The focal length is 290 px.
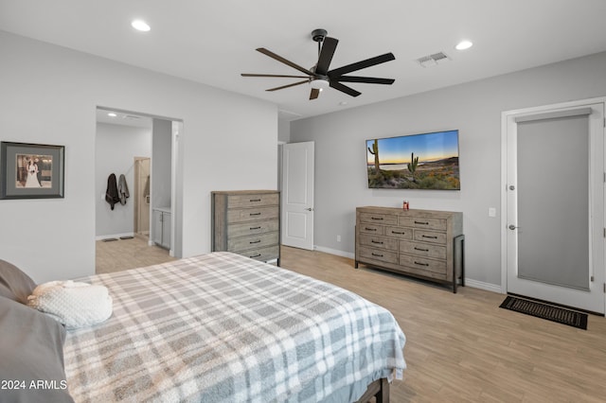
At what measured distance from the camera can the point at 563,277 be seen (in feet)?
11.1

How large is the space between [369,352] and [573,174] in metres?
3.36

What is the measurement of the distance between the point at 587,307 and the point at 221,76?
5.09 meters

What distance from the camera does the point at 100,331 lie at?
137 cm

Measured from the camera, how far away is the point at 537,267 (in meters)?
3.56

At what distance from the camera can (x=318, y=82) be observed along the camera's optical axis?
2.67 m

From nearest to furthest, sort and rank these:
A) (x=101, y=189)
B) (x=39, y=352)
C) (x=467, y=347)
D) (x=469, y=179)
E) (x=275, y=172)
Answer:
(x=39, y=352), (x=467, y=347), (x=469, y=179), (x=275, y=172), (x=101, y=189)

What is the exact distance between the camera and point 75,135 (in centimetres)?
311

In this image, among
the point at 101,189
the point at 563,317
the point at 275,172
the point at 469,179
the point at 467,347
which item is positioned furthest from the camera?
the point at 101,189

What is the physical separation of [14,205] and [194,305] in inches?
97.9

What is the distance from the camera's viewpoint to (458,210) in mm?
4195

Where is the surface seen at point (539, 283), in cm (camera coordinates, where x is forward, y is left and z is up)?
(354, -285, -99)

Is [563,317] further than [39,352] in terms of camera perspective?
Yes

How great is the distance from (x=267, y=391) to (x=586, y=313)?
3.83 metres

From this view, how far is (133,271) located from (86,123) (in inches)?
76.8

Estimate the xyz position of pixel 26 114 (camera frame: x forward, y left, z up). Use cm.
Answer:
(284, 268, 84)

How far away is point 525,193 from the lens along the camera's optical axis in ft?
11.9

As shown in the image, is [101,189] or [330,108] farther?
[101,189]

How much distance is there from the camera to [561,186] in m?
3.39

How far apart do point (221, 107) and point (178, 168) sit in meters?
1.22

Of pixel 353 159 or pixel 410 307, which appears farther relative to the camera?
pixel 353 159

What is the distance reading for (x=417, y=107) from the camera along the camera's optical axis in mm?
4566

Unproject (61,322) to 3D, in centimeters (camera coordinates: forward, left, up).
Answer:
(135, 111, -56)
